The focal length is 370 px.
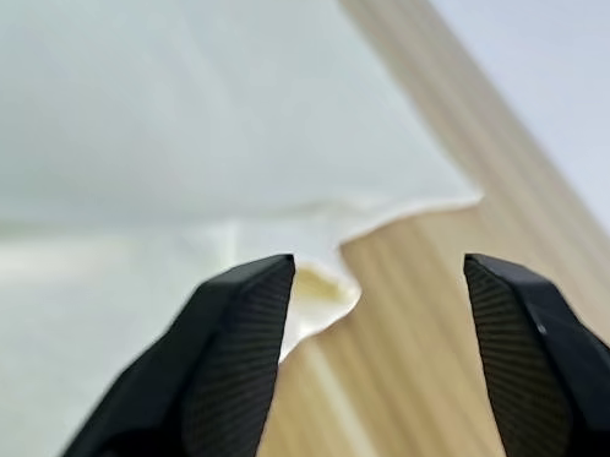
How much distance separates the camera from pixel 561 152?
487mm

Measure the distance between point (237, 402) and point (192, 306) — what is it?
19mm

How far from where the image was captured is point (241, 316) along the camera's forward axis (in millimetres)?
70

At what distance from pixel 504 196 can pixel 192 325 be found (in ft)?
1.332

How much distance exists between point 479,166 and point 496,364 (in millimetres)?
373

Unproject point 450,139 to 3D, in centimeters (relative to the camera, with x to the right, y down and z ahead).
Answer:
(16.0, -9.8, 39.7)

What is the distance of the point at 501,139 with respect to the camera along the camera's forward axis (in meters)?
0.453

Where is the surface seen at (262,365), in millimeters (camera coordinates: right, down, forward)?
(-9, 30, 83)

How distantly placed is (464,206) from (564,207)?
0.675 ft

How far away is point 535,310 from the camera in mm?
63

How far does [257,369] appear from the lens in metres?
0.079

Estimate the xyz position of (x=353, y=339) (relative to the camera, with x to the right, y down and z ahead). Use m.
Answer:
(0.027, 0.062, 0.202)

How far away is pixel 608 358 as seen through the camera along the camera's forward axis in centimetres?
5.6

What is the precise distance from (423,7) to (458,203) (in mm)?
343

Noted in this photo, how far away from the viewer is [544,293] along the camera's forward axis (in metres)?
0.066

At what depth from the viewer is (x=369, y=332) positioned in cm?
20.8

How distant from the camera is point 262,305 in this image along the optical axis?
0.082 m
